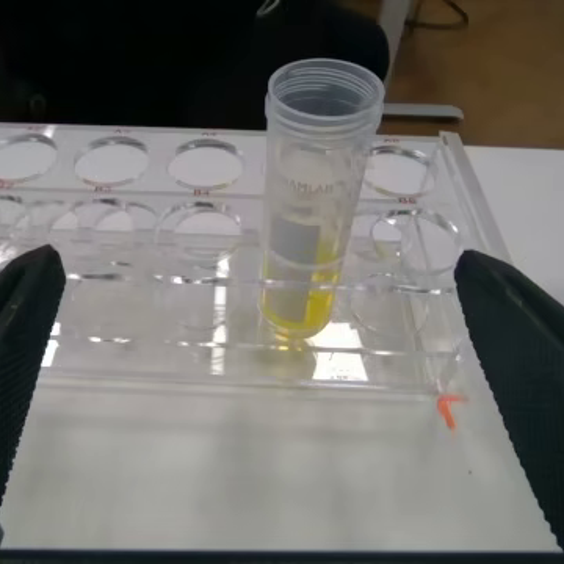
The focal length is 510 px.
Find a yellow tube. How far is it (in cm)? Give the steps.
Pixel: (312, 204)
Edges: (264, 191), (356, 204)
Size in pixels = sqrt((356 - 264)**2 + (204 - 191)**2) = 93 px
Actual size ~ 2.9 cm
Depth = focal length * actual size / size in pixels = 510 * 2.9 / 93 = 15.9 cm
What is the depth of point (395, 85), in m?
1.723
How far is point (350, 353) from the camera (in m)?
0.221
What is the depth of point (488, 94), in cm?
168.5
